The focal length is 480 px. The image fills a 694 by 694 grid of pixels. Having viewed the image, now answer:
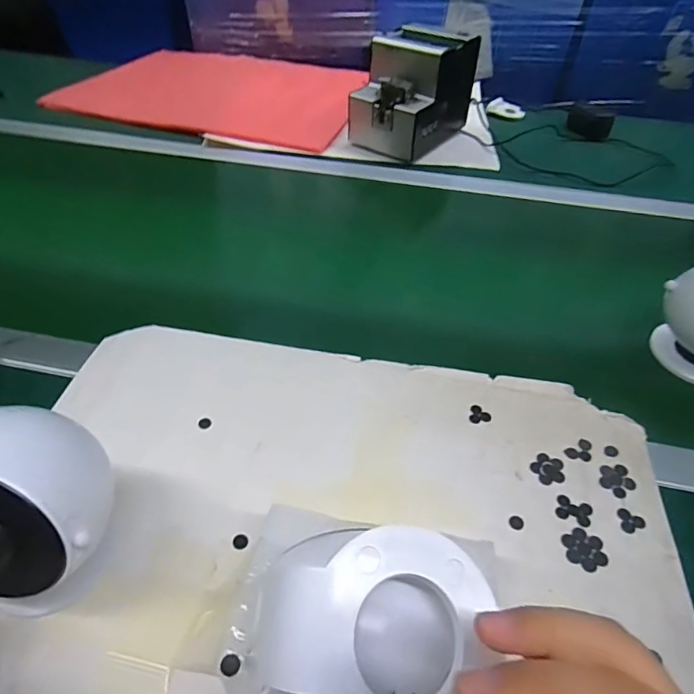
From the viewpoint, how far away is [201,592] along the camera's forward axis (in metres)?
0.312

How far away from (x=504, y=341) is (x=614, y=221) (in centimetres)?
35.7

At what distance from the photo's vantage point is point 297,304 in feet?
4.035

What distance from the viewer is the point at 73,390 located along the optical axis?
1.389 feet

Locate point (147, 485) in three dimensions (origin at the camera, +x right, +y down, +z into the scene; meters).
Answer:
(-0.150, 0.104, 0.360)

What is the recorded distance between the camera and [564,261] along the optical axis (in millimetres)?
1107

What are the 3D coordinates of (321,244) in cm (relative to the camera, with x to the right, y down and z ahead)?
(-6.3, -25.3, 118.3)

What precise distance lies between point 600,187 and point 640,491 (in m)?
0.543

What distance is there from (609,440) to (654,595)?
4.67 inches

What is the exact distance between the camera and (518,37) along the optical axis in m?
0.972

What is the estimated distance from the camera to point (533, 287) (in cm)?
115.1

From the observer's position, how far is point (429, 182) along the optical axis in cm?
79.0

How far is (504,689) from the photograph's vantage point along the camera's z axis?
0.132 m

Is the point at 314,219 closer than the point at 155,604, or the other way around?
the point at 155,604

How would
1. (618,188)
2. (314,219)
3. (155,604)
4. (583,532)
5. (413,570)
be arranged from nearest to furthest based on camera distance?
1. (413,570)
2. (155,604)
3. (583,532)
4. (618,188)
5. (314,219)

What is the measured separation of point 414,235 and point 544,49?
1.480ft

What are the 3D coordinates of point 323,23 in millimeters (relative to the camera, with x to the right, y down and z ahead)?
(-51, -684, 1014)

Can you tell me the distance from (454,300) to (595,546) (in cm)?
90.9

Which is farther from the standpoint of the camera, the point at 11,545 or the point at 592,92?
the point at 592,92

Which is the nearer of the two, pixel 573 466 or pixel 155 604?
pixel 155 604

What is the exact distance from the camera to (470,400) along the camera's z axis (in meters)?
0.425

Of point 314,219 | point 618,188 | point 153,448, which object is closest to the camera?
point 153,448

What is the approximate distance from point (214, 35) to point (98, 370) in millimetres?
947
